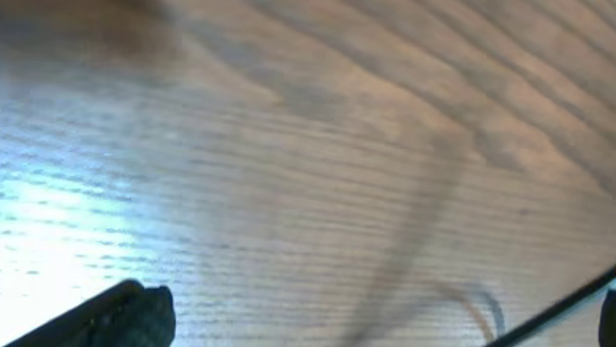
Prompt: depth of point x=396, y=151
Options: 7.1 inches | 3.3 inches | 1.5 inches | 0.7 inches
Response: 7.1 inches

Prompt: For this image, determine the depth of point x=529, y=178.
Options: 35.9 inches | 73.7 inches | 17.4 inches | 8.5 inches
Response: 8.5 inches

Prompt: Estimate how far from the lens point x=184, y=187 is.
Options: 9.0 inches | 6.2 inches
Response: 6.2 inches

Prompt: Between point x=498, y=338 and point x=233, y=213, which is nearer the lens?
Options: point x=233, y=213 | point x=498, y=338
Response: point x=233, y=213

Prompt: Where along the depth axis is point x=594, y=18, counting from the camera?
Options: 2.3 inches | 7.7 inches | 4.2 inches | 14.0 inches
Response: 7.7 inches

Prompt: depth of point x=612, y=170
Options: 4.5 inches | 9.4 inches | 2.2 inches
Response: 9.4 inches

